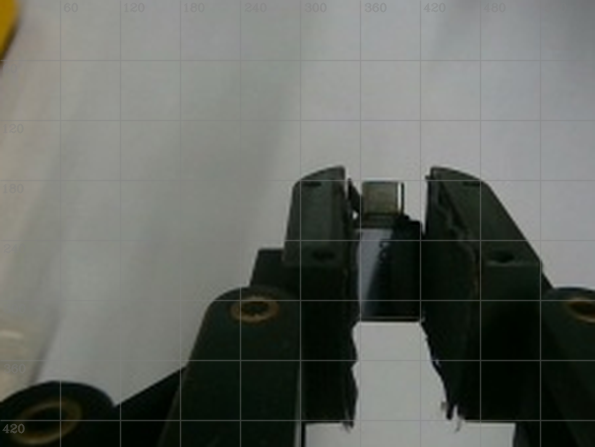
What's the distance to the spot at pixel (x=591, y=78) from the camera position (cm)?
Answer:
It's about 23.2 cm away.
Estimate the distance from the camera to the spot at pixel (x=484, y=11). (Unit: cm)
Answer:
Its depth is about 24.6 cm.
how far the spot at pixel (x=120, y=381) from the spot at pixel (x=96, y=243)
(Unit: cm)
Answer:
About 5.4 cm apart.
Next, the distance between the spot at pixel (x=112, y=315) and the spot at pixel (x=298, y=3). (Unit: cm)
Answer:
roughly 15.3 cm
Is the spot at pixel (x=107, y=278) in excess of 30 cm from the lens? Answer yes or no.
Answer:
No.
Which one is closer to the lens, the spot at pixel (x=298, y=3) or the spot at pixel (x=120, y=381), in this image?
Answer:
The closer one is the spot at pixel (x=120, y=381).
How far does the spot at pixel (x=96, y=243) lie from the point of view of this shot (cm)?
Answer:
Close to 22.9 cm.
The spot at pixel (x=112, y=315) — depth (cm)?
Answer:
22.0 cm, roughly.
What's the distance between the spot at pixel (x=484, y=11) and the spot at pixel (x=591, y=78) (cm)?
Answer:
The distance is about 5.4 cm.
